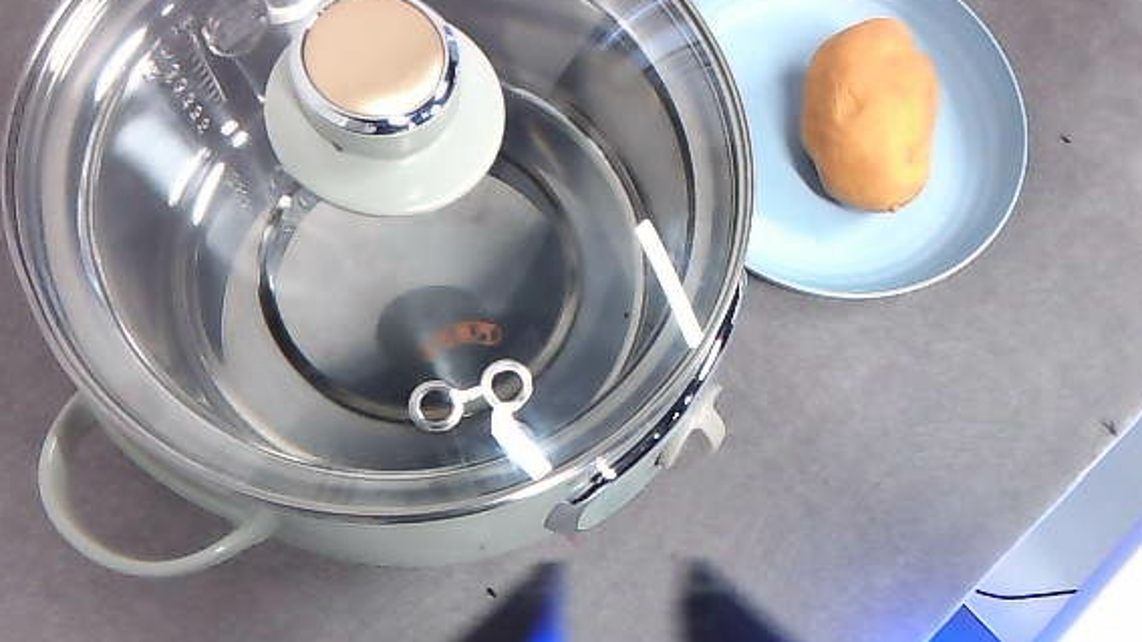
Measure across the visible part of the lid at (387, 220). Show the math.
True size ≈ 24.2 cm
Edge pixels: (11, 220), (746, 220)
Size in the image = 746 - 11 = 735 px
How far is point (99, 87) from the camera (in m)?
0.315
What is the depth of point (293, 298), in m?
0.409
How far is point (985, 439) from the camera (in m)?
0.460
